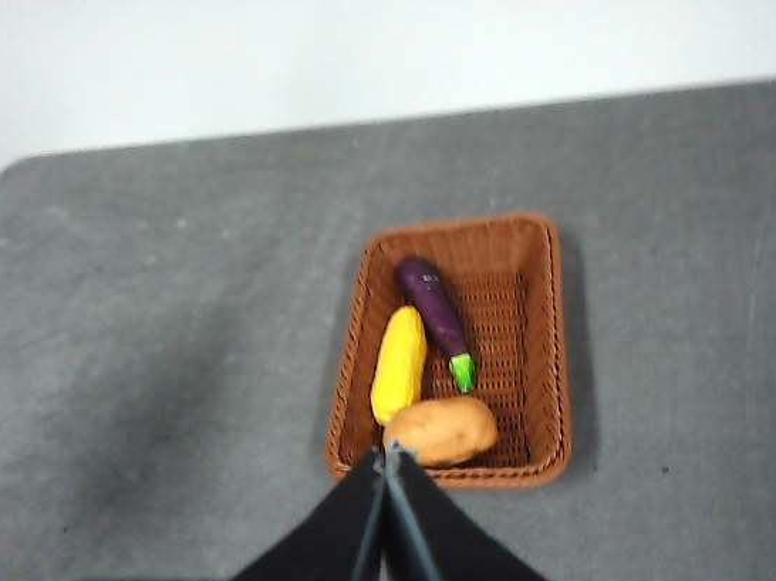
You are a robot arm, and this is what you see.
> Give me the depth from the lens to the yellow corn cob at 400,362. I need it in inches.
Around 22.2 in
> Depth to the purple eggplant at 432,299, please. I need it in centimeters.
Around 60.2 cm
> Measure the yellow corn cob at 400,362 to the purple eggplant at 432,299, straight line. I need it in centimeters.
Around 7.7 cm
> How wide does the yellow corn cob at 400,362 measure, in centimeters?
Around 4.0 cm
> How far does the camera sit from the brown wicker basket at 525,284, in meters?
Around 0.635 m
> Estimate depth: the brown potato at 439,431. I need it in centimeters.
Around 49.8 cm
